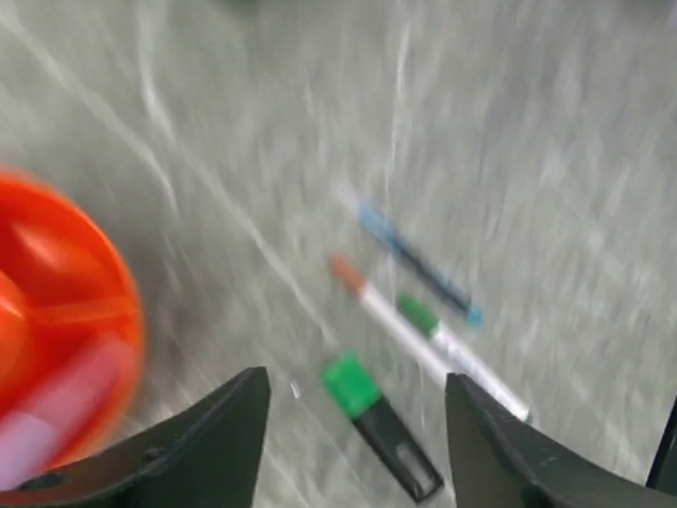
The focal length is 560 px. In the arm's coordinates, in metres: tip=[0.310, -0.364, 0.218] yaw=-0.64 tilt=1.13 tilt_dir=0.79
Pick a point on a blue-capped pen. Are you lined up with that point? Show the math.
Blue-capped pen: pixel (372, 220)
Going straight down, the gripper lands at: (280, 419)
Gap right in the image: about 0.057 m
Gap up in the image: about 0.137 m
Image right, in the arm's axes = (cos(yaw), sin(yaw)) = (cos(-0.64), sin(-0.64)) = (0.802, -0.597)
Image up, in the arm's axes = (-sin(yaw), cos(yaw)) = (0.597, 0.802)
Move = gap right * image right + gap up * image up = 0.057 * (0.802, -0.597) + 0.137 * (0.597, 0.802) = (0.128, 0.076) m
Target = tip + move = (0.310, -0.364) + (0.128, 0.076) = (0.438, -0.288) m
Distance to move = sqrt(0.128^2 + 0.076^2) = 0.149 m
Lined up (within 0.02 m)? 0.149 >= 0.02, so no
